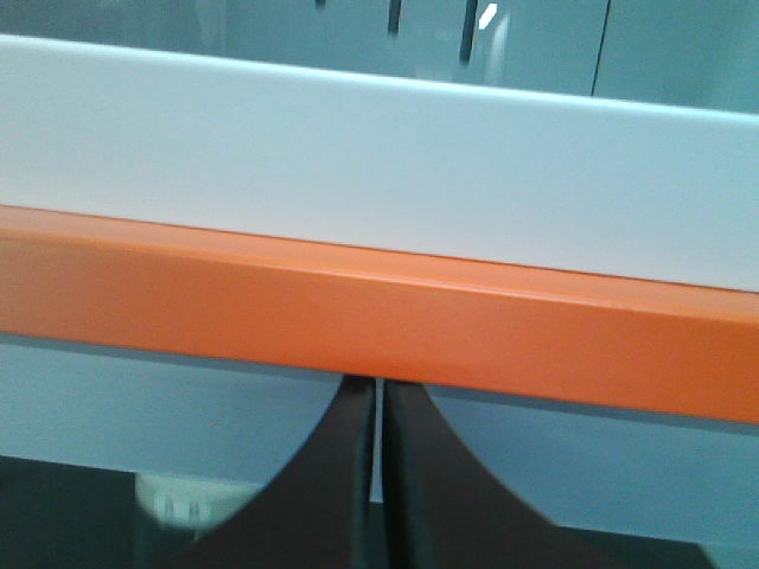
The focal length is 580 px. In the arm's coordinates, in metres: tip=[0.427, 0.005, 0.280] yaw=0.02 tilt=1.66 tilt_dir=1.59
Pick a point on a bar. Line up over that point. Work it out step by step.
Bar: at (380, 313)
Going straight down, the gripper lands at: (382, 411)
Offset right in the picture ≈ -0.002 m
Offset up in the picture ≈ -0.004 m
Picture right, in the arm's axes = (cos(yaw), sin(yaw)) = (cos(0.02), sin(0.02)) = (1.000, 0.020)
Picture up, in the arm's axes = (-sin(yaw), cos(yaw)) = (-0.020, 1.000)
Move = offset right * picture right + offset up * picture up = -0.002 * (1.000, 0.020) + (-0.004) * (-0.020, 1.000) = (-0.002, -0.004) m
Goal = tip + move = (0.427, 0.005) + (-0.002, -0.004) = (0.425, 0.001) m
Distance to move = sqrt((-0.002)^2 + (-0.004)^2) = 0.004 m
Already lined up (within 0.02 m)? 0.004 < 0.02, so yes
